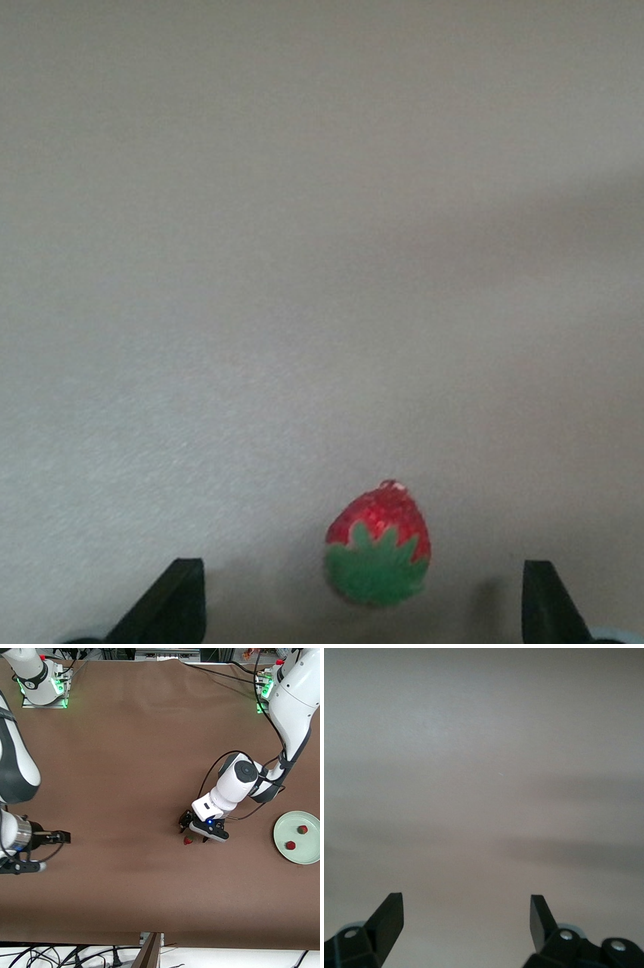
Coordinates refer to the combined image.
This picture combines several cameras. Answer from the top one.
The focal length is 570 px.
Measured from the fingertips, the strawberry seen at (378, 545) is 1.1cm away.
